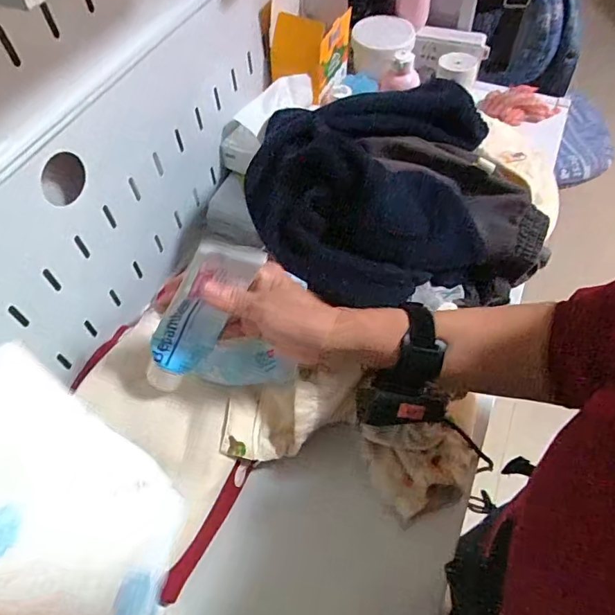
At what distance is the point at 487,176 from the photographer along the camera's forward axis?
20.11 inches

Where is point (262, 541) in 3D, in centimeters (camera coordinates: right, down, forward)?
(-4.6, 24.0, 51.4)

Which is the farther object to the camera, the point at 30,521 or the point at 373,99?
the point at 373,99

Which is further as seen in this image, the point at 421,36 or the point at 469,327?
the point at 421,36

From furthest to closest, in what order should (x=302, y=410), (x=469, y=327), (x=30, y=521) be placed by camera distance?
(x=302, y=410) → (x=469, y=327) → (x=30, y=521)

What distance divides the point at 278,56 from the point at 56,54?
12.36 inches

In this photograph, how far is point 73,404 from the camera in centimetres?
31.9

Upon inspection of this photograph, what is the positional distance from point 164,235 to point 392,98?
30.2cm

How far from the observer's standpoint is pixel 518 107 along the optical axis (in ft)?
2.40

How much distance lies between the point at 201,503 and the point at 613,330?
14.22 inches

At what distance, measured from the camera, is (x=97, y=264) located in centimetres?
47.9

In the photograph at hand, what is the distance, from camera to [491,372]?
1.298 ft

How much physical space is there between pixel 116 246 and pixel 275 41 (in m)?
0.33

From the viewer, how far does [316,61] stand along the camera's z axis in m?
0.60

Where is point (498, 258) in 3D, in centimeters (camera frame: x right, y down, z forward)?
(20.3, -5.2, 51.1)

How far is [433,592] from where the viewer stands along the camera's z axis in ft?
1.64

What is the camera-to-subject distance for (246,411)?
462mm

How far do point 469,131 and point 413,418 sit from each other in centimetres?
36.3

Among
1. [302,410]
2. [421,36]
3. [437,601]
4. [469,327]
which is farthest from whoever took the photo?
[421,36]

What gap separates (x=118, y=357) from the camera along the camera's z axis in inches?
19.07

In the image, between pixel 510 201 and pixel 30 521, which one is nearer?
pixel 30 521

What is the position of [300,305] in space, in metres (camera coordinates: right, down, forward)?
(-0.005, -0.002, 0.379)

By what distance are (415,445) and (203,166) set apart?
395mm
